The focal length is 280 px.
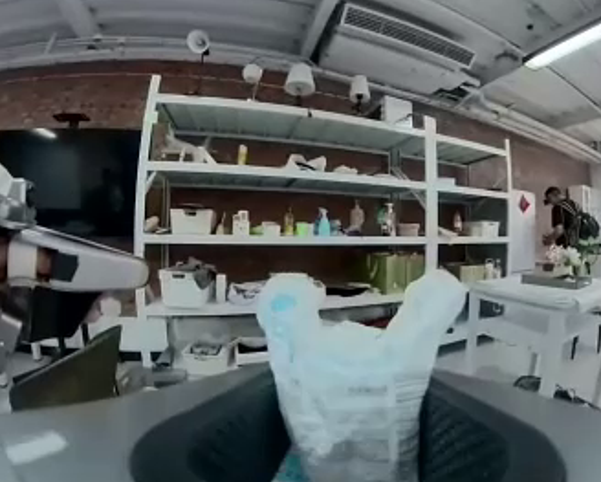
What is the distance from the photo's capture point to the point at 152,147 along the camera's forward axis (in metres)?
2.010

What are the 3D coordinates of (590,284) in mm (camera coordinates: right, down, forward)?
(1464, 249, 933)

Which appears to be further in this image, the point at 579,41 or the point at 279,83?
the point at 279,83

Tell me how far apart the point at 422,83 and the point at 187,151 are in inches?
85.55

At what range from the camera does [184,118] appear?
178.2cm

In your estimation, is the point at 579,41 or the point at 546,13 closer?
the point at 579,41

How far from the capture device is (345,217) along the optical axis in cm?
238.4

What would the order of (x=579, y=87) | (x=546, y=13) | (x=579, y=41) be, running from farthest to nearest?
(x=579, y=87), (x=546, y=13), (x=579, y=41)

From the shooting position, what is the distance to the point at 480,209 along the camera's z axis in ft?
7.933

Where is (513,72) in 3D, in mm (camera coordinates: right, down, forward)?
(1985, -1639, 1874)

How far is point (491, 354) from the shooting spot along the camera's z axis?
6.203ft

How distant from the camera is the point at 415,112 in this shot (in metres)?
2.508

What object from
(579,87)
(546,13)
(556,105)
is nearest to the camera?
(546,13)

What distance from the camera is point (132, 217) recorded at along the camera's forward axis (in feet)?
5.549

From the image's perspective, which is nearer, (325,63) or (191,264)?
(191,264)

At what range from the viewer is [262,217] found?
88.19 inches

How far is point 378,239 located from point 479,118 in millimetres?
2259

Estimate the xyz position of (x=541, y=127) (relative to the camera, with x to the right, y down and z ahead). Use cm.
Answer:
(296.6, -144.0, 247.6)

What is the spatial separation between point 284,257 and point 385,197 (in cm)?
107.4

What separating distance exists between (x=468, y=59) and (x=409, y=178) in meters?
1.230

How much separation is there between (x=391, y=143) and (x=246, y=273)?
64.52 inches

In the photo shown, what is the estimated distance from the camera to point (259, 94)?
7.286 feet

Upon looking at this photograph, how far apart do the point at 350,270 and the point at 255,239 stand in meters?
1.054
